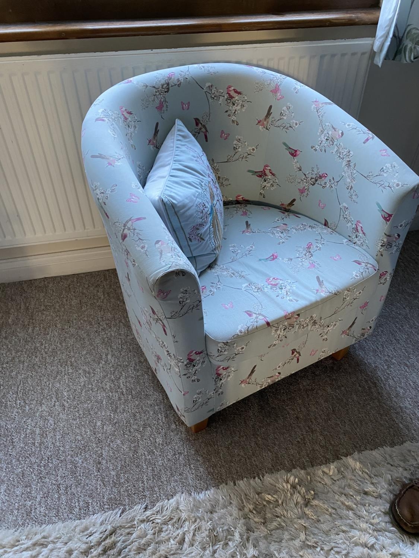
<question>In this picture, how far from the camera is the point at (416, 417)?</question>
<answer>6.1 ft</answer>
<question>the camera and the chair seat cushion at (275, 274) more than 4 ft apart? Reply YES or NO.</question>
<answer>YES</answer>
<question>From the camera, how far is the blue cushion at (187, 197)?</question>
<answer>5.2 ft</answer>
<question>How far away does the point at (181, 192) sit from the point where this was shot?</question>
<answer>5.2 ft</answer>
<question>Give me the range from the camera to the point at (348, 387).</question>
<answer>6.3 ft</answer>
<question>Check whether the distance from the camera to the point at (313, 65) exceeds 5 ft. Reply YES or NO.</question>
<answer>YES</answer>
